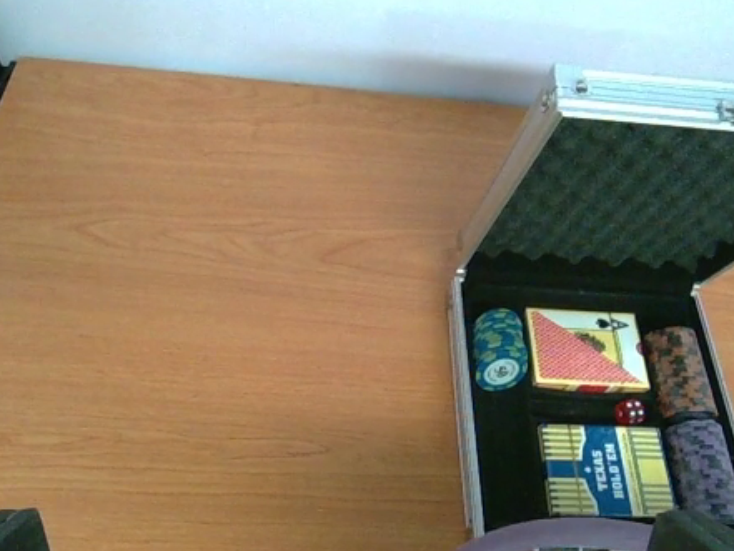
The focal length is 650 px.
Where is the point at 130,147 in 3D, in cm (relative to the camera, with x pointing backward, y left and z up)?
(-59.3, 21.6, 11.7)

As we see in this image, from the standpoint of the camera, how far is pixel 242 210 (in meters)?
0.570

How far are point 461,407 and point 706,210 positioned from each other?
21.0 centimetres

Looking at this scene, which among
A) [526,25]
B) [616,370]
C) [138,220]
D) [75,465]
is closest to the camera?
[75,465]

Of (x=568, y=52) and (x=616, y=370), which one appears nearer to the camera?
(x=616, y=370)

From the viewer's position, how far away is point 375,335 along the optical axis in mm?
519

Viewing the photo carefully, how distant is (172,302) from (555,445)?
0.309 meters

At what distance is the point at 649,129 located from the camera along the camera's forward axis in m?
0.356

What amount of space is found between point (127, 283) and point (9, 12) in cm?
30.1

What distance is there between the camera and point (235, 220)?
1.847ft

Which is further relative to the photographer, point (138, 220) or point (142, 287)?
point (138, 220)

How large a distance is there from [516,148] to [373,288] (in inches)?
7.51

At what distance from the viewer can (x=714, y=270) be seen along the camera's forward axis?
512 millimetres

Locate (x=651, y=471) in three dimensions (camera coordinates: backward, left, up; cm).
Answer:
(-46.0, -20.2, -14.0)

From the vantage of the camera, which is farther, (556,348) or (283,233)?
(283,233)

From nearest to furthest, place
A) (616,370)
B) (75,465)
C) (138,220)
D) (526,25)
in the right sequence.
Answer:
(75,465) < (616,370) < (138,220) < (526,25)

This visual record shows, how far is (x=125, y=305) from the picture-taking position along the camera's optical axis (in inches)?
19.84

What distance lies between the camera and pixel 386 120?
0.653 m

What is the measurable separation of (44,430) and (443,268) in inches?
13.24

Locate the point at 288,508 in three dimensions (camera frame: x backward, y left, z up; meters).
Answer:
(-0.436, 0.054, -0.160)

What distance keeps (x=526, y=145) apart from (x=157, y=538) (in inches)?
13.32

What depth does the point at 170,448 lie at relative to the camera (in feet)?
1.467

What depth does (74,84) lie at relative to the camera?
0.629 m
